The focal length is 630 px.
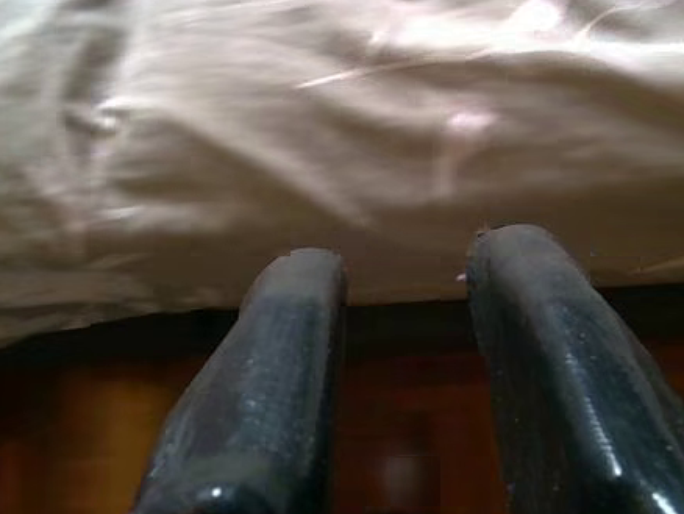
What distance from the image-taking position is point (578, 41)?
8.91 inches

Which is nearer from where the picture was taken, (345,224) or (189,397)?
(189,397)

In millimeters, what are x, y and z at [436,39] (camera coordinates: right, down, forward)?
(36, -83, 233)

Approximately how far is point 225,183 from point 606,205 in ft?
0.526

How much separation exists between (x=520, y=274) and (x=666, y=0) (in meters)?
0.201

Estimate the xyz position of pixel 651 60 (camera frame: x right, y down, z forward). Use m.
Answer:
(0.118, -0.075, 0.224)

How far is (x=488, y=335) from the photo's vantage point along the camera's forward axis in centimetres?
8.7

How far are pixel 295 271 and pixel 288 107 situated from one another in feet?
0.558

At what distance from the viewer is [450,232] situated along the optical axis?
0.267m

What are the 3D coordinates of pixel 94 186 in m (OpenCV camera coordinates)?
(-0.098, -0.028, 0.256)

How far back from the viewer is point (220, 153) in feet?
0.814

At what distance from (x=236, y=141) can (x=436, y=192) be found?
82 mm

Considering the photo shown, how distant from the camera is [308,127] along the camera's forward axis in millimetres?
243

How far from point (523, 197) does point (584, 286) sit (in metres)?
0.186

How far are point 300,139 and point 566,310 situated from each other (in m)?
0.188

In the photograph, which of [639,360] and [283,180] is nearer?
[639,360]

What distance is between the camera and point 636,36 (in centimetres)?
22.3

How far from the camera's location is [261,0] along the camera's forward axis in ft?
0.793

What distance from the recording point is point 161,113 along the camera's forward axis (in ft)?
0.810

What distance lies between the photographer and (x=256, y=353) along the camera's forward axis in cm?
6.6
